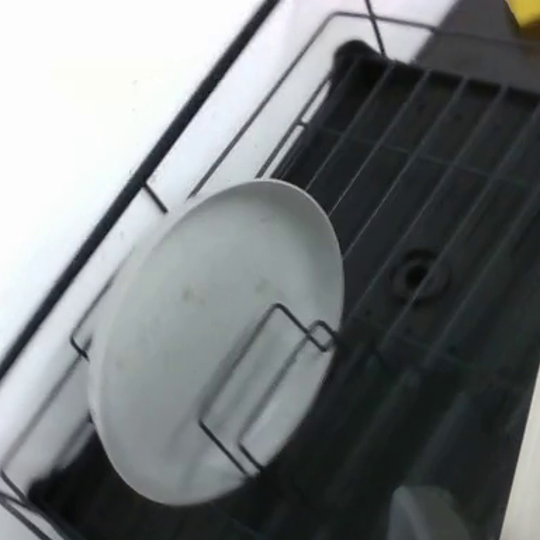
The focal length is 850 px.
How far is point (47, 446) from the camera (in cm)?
57.4
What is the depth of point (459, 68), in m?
0.687
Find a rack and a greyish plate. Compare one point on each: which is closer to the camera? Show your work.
Rack: pixel (471, 145), depth ≈ 63.1 cm
Greyish plate: pixel (213, 342), depth ≈ 48.9 cm
Compare the depths: 48.9 < 63.1
Closer to the camera: greyish plate
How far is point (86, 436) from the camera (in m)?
0.598
